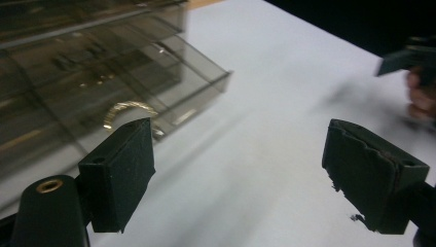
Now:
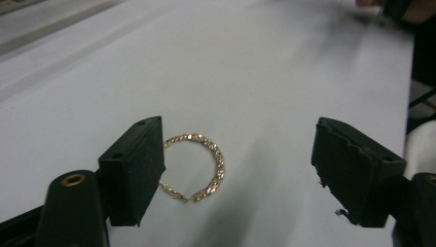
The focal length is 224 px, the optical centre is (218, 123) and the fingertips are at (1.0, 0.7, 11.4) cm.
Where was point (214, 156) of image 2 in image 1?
out of view
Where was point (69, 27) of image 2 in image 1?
[172, 135]
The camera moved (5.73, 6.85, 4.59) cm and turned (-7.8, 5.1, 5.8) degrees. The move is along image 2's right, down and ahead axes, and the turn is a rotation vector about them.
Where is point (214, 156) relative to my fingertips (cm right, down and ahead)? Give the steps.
Match in image 1: out of view, so can't triangulate
Depth ≈ 14.7 cm
Right of the camera = (x − centre x) × depth ÷ focal length = (214 − 218) × 14.7 ÷ 224 = -0.3 cm
Down from the camera = (y − centre y) × depth ÷ focal length = (156 − 123) × 14.7 ÷ 224 = 2.2 cm
Offset = (right, down, depth) − fingertips = (-0.3, 2.2, 14.7) − (1.0, 0.7, 11.4) = (-1.3, 1.5, 3.3) cm
Is that point where the fingertips would close? no
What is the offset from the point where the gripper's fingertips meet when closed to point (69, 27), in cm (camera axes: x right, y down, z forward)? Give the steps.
Match in image 1: (172, 135)
Lens distortion: small
With the camera's turn undone = (172, 135) rotated by (7.8, -5.1, -5.8) degrees = (151, 110)
Disparity in y = 110 − 27 = 83 px
Pixels from centre = 110 − 123 = -13 px
Depth = (focal length × move down − pixels from centre × move ahead) ÷ disparity = (224 × 6.85 − (-13) × 4.59) ÷ 83 = (1534.4 − (-59.67)) ÷ 83 = 1594.07 ÷ 83 = 19.2 cm
Right of the camera ≈ -12.9 cm
Down from the camera ≈ -8.4 cm
Offset = (right, down, depth) − fingertips = (-12.9, -8.4, 19.2) − (1.0, 0.7, 11.4) = (-13.9, -9.1, 7.8) cm
Is that point where the fingertips would close? no
